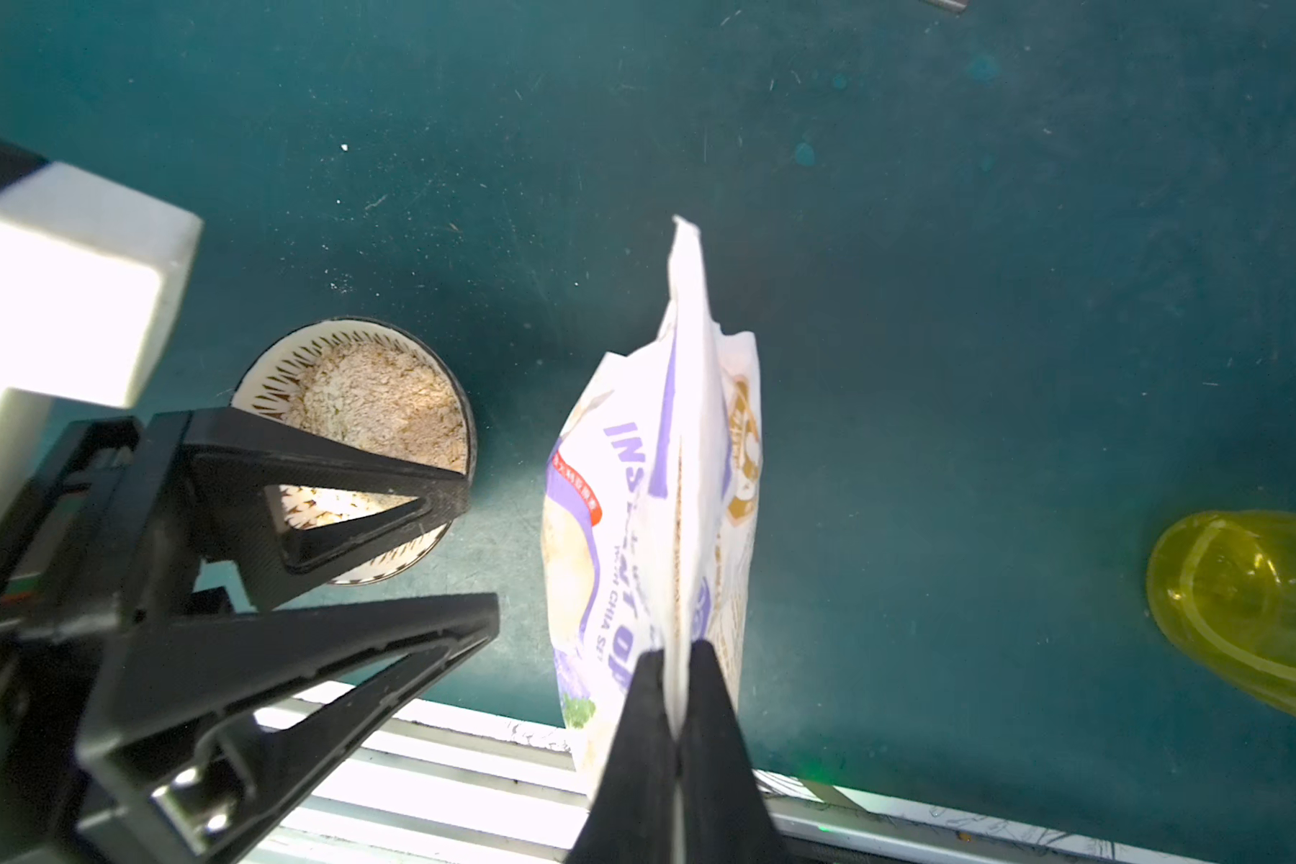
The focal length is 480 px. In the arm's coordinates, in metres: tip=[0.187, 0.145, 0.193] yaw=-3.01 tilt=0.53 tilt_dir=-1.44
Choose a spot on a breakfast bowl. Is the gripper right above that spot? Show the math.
Breakfast bowl: pixel (261, 393)
Going straight down, the gripper lands at: (657, 530)
Gap right in the picture ≈ -0.188 m
Gap up in the picture ≈ 0.066 m
Picture right, in the arm's axes = (cos(yaw), sin(yaw)) = (cos(-3.01), sin(-3.01)) = (-0.991, -0.131)
Picture up, in the arm's axes = (-sin(yaw), cos(yaw)) = (0.131, -0.991)
Move = gap right × picture right + gap up × picture up = -0.188 × (-0.991, -0.131) + 0.066 × (0.131, -0.991) = (0.195, -0.041) m
Goal = tip + move = (0.187, 0.145) + (0.195, -0.041) = (0.382, 0.104) m
Distance to move = √(0.195² + (-0.041)²) = 0.199 m
Lined up (within 0.02 m)? 0.199 ≥ 0.02, so no
